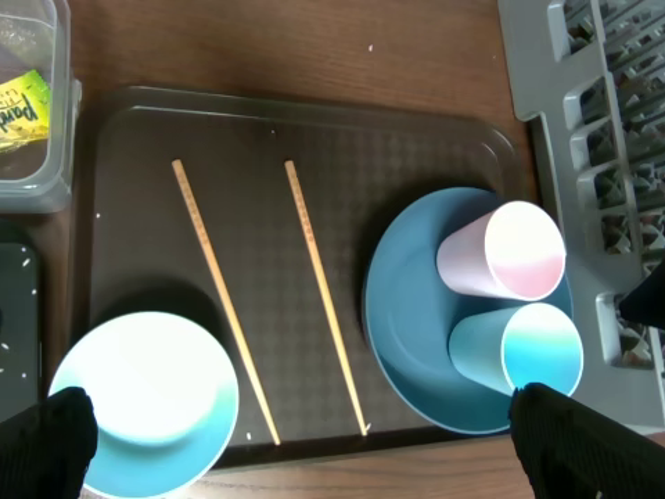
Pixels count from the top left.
Reading the photo as a north-up map, which of the small pink cup at <500, 255> or the light blue cup at <516, 345> would you reach first when walking in from its northern edge?
The small pink cup.
Rotating the picture 90 degrees counterclockwise, which would sit farther right, the small pink cup at <500, 255> or the light blue cup at <516, 345>?
The light blue cup.
A person stands in front of the camera, facing it. Which of their hands, left or right, is farther from the light blue cup at <516, 345>?
Right.
